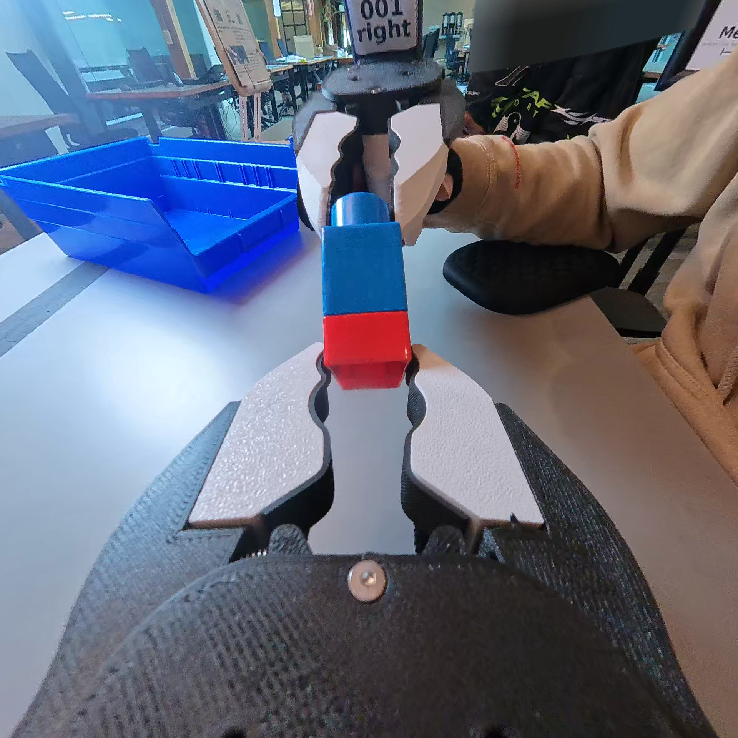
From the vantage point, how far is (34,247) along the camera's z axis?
0.45 m

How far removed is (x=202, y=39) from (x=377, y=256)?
677.1 cm

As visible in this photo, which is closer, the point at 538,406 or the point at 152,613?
the point at 152,613

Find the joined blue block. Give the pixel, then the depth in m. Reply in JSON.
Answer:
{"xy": [363, 271], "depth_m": 0.116}

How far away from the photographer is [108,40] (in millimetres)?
4043

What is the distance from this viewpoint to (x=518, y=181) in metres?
0.29

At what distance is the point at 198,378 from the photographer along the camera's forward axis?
0.26 meters

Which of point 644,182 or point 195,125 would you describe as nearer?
point 644,182

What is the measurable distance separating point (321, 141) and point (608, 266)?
32.2cm

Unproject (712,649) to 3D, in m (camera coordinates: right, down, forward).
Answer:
(0.148, 0.121, 0.133)

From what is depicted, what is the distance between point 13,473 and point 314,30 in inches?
288.86

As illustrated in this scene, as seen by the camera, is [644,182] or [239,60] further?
[239,60]

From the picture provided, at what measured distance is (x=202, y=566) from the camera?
0.06 metres

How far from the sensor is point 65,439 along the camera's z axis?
0.22 m

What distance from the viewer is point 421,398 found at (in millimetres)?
97

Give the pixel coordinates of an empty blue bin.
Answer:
(160, 207)

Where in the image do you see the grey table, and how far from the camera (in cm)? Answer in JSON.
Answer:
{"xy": [140, 379], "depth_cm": 25.8}

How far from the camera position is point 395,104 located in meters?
0.18

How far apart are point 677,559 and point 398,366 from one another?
179mm

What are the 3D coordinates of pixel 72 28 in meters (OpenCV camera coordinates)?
(-3.678, -4.216, 3.835)
